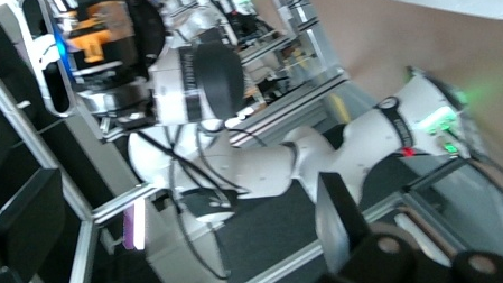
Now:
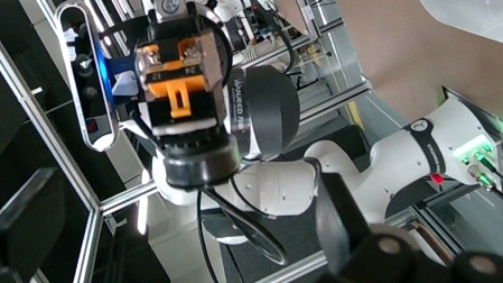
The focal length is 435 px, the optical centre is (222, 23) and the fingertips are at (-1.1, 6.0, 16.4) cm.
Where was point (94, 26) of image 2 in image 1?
[51, 12]
